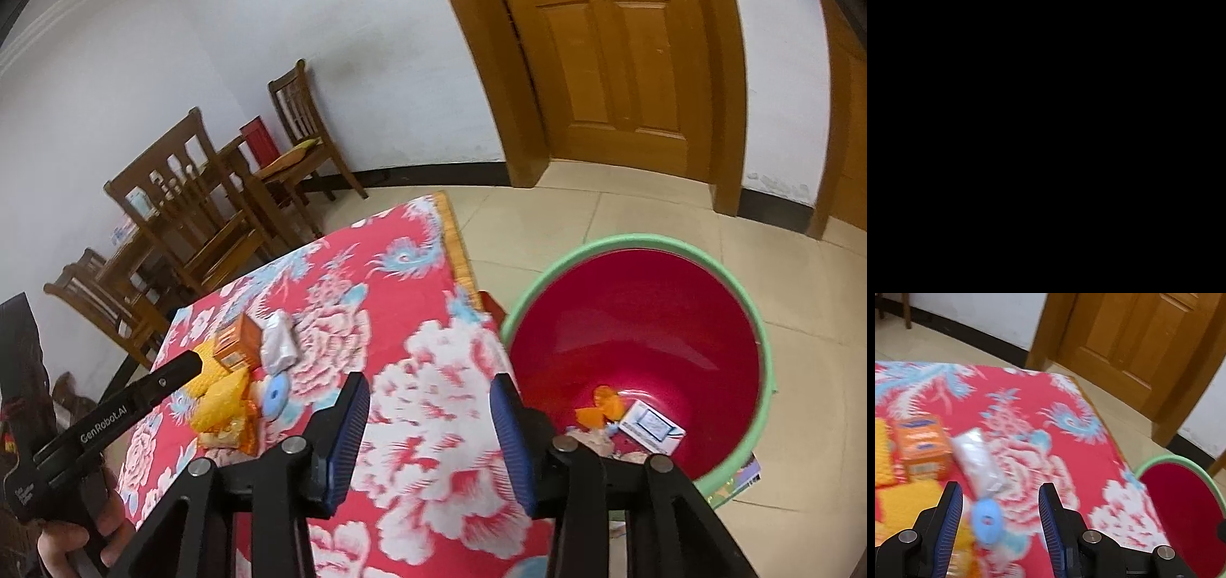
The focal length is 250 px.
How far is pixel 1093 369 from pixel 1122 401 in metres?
0.280

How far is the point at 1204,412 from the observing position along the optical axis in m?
1.216

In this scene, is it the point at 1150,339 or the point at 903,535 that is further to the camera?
the point at 1150,339

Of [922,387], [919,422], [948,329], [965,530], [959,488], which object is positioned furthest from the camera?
[948,329]

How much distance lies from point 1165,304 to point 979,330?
115.3cm

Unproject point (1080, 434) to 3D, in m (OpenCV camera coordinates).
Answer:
(0.042, -0.002, 0.343)

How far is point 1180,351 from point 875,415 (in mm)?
1511

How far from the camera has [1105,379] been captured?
158.8 cm

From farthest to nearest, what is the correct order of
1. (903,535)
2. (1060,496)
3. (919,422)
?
1. (1060,496)
2. (919,422)
3. (903,535)

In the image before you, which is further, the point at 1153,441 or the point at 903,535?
the point at 1153,441

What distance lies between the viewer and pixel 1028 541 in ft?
0.691

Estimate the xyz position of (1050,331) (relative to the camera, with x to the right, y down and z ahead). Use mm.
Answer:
(16, -566, 1293)

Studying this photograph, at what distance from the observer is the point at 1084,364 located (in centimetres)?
159.0

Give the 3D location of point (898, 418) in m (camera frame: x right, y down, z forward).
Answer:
(-0.175, -0.019, 0.252)

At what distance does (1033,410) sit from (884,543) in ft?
0.961

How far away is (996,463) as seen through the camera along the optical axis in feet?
0.778

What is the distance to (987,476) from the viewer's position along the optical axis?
21.4cm

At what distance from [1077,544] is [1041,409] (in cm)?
28.4

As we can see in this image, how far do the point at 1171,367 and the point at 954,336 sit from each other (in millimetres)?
1420

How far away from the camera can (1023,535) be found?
0.700ft

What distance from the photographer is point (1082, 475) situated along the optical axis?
290 millimetres

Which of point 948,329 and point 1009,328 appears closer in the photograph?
point 1009,328

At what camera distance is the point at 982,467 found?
218mm
